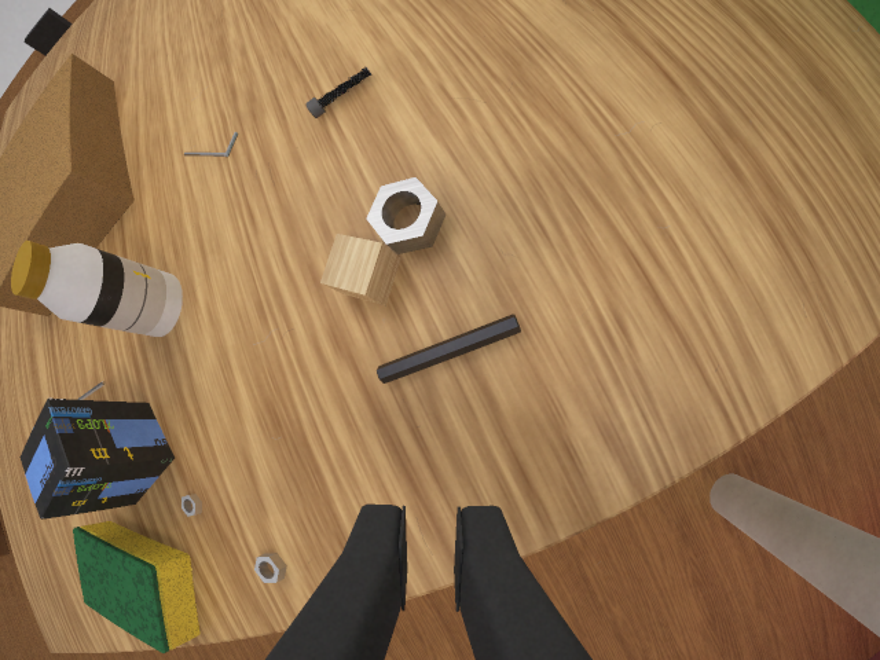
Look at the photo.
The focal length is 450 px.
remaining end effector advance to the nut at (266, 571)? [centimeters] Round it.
~9 centimeters
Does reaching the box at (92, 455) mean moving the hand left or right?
Left
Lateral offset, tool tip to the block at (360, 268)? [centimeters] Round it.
Left 3 centimeters
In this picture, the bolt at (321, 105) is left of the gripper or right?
Left
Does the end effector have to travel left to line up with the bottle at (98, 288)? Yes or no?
Yes
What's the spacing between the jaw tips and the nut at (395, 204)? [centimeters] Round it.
~17 centimeters
